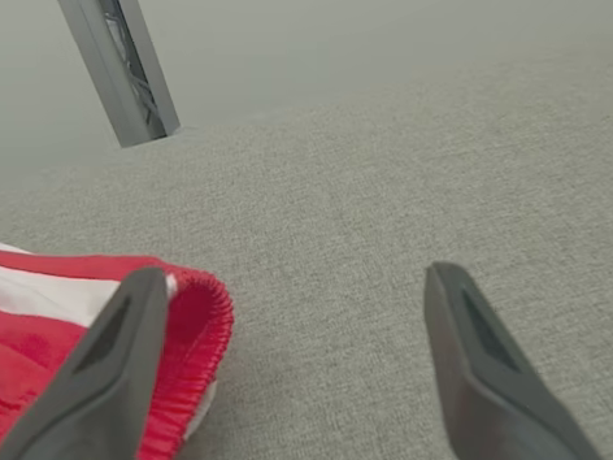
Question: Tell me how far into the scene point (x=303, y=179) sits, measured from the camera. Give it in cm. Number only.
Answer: 31.0

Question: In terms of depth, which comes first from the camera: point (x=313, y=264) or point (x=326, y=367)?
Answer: point (x=326, y=367)

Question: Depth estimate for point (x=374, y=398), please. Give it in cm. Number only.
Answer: 19.3

